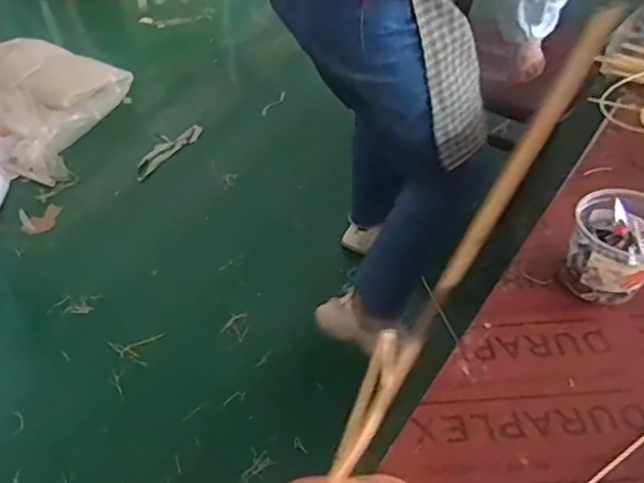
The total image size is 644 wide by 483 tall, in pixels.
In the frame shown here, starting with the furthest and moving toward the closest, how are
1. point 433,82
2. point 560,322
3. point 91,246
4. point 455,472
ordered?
point 91,246 → point 433,82 → point 560,322 → point 455,472

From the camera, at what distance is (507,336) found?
0.792 metres

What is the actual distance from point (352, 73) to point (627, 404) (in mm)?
688

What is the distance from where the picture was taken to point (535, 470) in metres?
0.673

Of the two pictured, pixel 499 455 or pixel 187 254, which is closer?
pixel 499 455

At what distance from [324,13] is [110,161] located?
3.890 ft

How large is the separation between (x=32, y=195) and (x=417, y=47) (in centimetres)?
136.2

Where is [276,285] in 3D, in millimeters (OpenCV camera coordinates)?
(-147, 135, 1833)

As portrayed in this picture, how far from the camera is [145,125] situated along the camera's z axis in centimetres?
213.6

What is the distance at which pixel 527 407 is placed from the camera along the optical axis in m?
0.727

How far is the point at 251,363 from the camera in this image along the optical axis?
1486mm

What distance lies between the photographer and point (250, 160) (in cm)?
202.4

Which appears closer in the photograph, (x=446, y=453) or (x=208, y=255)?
(x=446, y=453)

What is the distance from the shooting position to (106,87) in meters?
2.072

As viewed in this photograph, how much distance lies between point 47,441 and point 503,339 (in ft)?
3.521

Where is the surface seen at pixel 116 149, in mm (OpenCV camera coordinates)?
(-720, -321, 2053)

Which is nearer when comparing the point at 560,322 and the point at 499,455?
the point at 499,455

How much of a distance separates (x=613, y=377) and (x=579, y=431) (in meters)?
0.088

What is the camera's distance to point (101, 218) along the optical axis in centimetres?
187.8

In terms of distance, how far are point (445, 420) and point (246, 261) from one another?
3.990ft

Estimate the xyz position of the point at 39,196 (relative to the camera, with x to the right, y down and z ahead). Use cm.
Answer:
(-92.8, -14.9, 187.8)

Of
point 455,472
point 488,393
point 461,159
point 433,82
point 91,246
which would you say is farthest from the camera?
point 91,246

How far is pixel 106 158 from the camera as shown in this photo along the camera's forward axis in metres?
2.016
